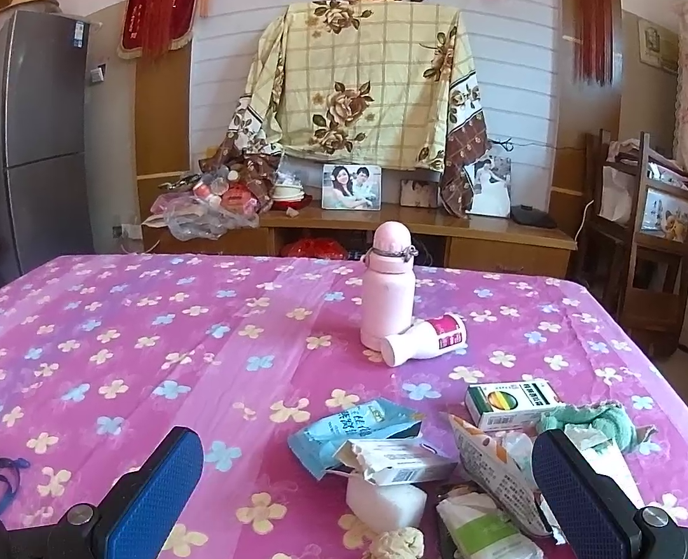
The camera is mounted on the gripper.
1. Give the depth of point <449, 22> relative to the camera.
4.4 ft.
2. What distance separates point <449, 22> from point <627, 220>?
3.5 ft.
3. Could you figure out which of point <201, 272> and point <296, 244> is farther away?
Point <296, 244>.
4. Which one is deeper in the image, point <627, 220> or point <191, 61>?
Point <191, 61>.
5. Need depth of point <72, 418> from the camera.
1.2 ft.
